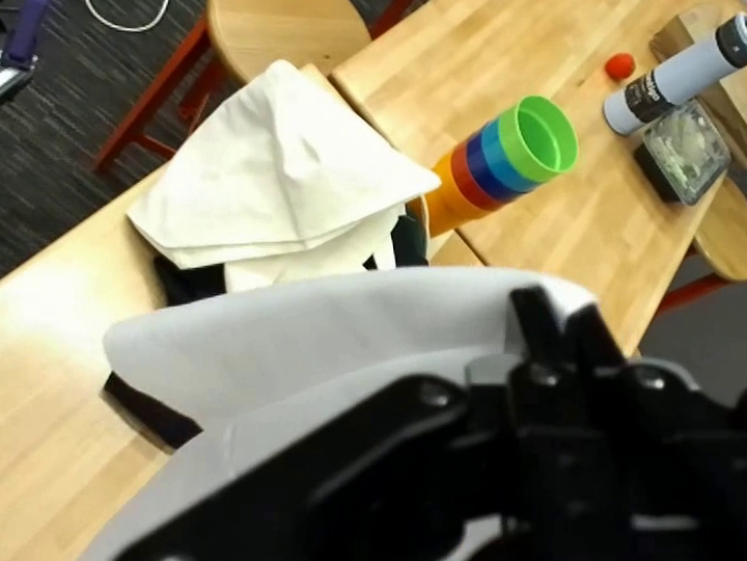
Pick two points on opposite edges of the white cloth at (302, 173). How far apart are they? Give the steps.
True size ≈ 18.4 cm
Edge pixels: (226, 269), (352, 112)
Size in pixels = √((352 − 226)² + (269 − 112)²) = 201 px
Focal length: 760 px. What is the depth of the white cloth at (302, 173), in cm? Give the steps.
Distance from the camera = focal length × true size ÷ size in pixels = 760 × 18.4 ÷ 201 = 69.6 cm
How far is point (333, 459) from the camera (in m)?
0.102
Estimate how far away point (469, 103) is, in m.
1.136
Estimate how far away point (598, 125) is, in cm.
130.4
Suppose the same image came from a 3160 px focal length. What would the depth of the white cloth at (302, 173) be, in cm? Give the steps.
Distance from the camera = focal length × true size ÷ size in pixels = 3160 × 18.4 ÷ 201 = 289.3 cm
